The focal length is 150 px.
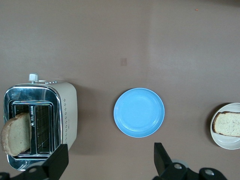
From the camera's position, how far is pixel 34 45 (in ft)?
1.77

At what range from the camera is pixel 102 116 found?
584 millimetres

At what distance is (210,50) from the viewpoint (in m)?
0.57

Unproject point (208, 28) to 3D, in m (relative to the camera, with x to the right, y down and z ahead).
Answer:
(0.337, -0.246, 0.560)

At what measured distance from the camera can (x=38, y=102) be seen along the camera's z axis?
382mm

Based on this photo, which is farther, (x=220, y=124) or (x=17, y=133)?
(x=220, y=124)

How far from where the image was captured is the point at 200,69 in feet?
1.90

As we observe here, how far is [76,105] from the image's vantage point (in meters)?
0.54

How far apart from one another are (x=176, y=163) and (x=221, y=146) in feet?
2.08

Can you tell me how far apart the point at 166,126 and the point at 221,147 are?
9.46 inches

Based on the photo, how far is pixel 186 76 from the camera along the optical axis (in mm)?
579

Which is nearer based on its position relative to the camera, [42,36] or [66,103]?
[66,103]

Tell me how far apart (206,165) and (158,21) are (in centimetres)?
63.5

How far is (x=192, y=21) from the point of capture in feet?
1.82

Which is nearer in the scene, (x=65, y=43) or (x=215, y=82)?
(x=65, y=43)

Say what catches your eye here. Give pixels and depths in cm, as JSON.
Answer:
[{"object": "toaster", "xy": [66, 112], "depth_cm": 42.5}]

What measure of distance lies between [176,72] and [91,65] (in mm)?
335

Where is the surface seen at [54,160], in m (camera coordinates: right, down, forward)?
(-0.055, 0.057, 0.119)
